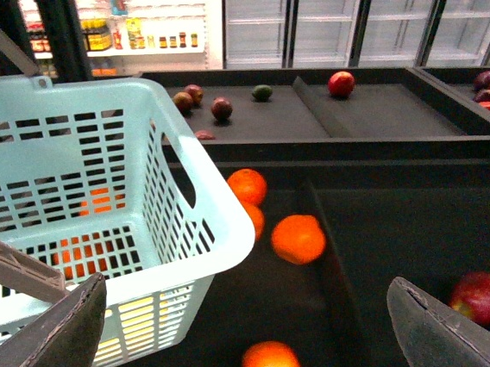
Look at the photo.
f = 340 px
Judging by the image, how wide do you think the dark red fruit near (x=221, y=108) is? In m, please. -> 0.060 metres
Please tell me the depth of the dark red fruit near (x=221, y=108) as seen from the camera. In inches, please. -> 38.5 inches
